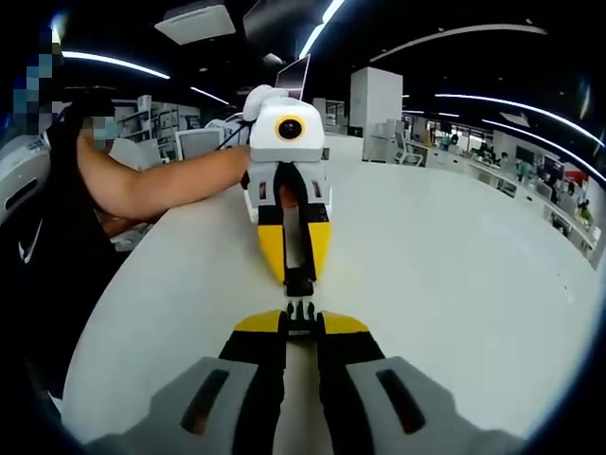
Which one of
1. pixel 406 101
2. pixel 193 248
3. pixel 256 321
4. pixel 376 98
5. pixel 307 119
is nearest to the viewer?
pixel 256 321

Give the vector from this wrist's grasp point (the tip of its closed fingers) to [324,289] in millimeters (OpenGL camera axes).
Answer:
(7, 4, -28)

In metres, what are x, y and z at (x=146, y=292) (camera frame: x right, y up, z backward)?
(-0.144, -0.061, -0.136)

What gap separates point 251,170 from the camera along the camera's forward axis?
0.197m

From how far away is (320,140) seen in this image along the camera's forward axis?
18.3 centimetres

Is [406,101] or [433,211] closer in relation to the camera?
[433,211]

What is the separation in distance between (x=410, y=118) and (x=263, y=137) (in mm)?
6222

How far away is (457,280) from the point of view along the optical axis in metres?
0.152

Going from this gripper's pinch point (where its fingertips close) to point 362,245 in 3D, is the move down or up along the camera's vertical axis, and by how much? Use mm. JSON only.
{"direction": "up", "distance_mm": 34}

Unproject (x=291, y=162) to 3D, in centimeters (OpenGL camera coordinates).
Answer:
(-1.2, 6.7, -20.4)

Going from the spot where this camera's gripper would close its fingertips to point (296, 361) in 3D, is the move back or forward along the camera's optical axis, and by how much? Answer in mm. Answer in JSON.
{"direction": "back", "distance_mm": 27}

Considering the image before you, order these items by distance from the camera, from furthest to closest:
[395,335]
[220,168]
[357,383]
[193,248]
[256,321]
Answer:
[220,168], [193,248], [395,335], [256,321], [357,383]

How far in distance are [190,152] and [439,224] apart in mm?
1757

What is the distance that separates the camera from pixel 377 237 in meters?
0.227

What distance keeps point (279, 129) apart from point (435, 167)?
3.012m

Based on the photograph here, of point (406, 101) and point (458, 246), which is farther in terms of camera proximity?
point (406, 101)

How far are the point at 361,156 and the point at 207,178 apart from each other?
2023 mm

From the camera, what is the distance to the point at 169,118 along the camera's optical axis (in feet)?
13.985

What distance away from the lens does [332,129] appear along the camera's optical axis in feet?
17.135

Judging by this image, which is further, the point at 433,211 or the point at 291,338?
the point at 433,211

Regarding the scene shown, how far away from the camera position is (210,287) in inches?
6.01

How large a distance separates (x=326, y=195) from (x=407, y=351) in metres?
0.155

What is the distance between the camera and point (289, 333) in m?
0.115

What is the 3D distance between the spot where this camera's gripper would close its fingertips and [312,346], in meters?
0.027

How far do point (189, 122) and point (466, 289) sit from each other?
7.147 m

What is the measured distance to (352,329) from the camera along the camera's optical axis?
8.6 centimetres

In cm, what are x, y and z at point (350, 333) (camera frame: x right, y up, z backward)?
(2.3, -5.1, -8.3)
